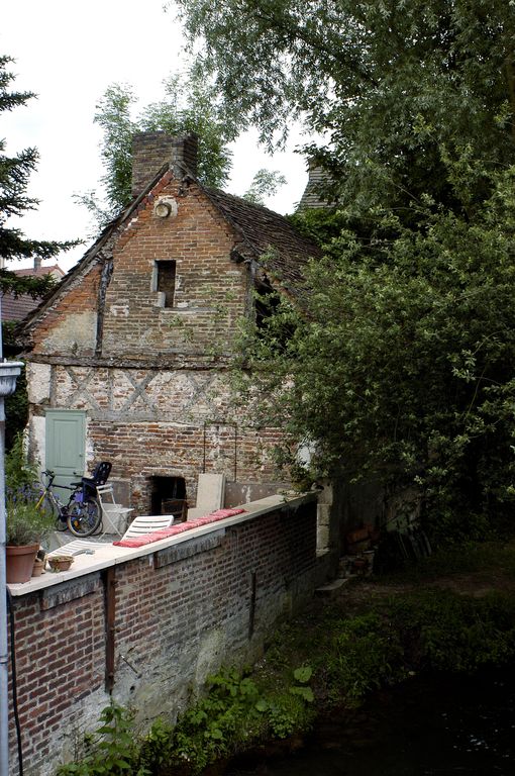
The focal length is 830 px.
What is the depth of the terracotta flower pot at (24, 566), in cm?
621.1
